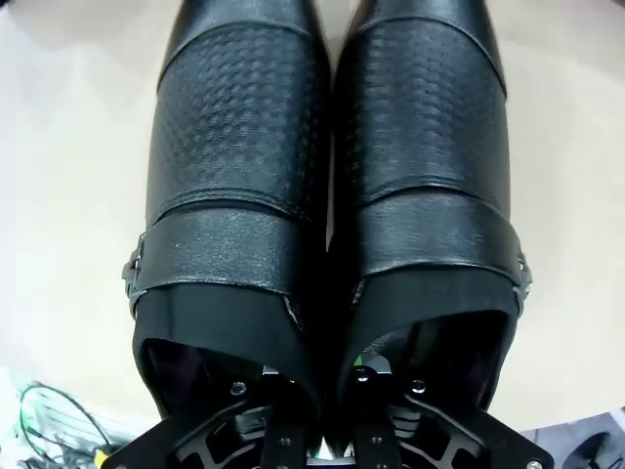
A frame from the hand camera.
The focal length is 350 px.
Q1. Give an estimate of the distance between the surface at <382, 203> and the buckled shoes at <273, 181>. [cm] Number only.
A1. 3.4

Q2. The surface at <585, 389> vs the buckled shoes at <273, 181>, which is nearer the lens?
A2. buckled shoes at <273, 181>

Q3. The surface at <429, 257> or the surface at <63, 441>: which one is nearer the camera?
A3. surface at <429, 257>

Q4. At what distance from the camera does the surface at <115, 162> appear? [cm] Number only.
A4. 22.5

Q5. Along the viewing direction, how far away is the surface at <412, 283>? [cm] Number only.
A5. 9.4

